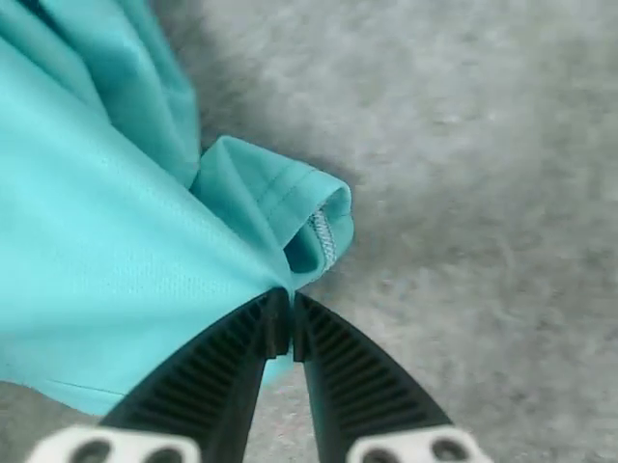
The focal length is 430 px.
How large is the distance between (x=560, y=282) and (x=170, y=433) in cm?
16.7

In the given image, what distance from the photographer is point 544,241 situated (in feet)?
0.584

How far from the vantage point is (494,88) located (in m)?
0.158

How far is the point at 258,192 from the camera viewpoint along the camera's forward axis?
0.147 metres

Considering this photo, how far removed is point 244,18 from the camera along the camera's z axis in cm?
14.9

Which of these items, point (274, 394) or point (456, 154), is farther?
point (274, 394)

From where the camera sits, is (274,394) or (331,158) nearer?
(331,158)

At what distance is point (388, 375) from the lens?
9.4 cm

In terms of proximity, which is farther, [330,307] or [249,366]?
[330,307]

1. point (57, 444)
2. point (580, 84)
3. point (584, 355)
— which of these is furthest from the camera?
point (584, 355)

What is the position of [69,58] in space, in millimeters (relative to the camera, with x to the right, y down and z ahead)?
(-74, -52, 131)

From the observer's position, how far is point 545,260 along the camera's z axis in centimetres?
18.1

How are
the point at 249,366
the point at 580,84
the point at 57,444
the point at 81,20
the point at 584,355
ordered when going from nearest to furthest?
the point at 57,444 → the point at 249,366 → the point at 81,20 → the point at 580,84 → the point at 584,355

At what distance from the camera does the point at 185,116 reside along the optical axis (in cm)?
14.9

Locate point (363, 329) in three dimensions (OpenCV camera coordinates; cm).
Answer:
(2.0, 4.3, 19.0)

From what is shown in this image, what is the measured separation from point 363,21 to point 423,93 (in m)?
0.032

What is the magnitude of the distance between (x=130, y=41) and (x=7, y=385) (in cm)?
16.5

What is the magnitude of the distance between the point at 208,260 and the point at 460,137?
10.2 cm

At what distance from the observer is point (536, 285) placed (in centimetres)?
18.4

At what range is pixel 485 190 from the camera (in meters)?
0.170

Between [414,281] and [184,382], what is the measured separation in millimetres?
115

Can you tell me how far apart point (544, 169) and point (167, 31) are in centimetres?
14.6

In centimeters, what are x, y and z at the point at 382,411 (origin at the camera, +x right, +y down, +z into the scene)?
(1.3, 3.5, 8.5)
